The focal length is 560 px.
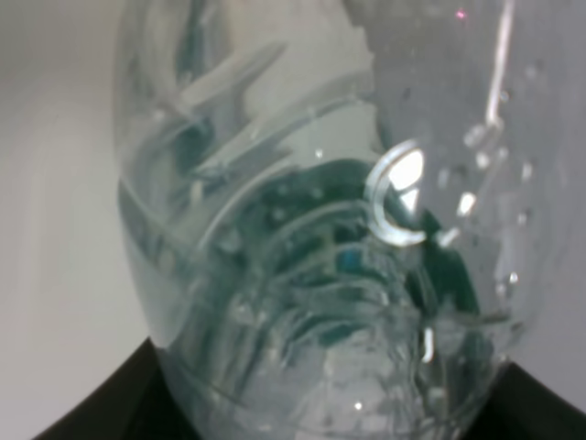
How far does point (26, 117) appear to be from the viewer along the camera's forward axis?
7.06 inches

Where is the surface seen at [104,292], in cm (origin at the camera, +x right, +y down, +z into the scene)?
(-7.3, 2.8, 21.4)

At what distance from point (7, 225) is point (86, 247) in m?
0.031

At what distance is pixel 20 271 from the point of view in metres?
0.187

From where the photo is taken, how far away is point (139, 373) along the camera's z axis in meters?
0.104

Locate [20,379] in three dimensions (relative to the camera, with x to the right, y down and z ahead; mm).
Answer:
(-93, 54, 190)

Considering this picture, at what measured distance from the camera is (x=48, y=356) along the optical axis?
197 millimetres

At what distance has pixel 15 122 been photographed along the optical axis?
6.97 inches

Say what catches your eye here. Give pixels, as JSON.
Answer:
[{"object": "clear bottle", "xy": [311, 258]}]

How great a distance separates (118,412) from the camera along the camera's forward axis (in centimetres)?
9.7

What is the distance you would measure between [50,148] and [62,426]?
0.128 metres

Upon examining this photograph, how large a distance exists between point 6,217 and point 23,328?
0.125 feet

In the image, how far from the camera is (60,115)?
0.188m

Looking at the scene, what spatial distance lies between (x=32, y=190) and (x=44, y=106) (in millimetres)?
28

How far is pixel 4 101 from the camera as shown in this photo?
173 mm
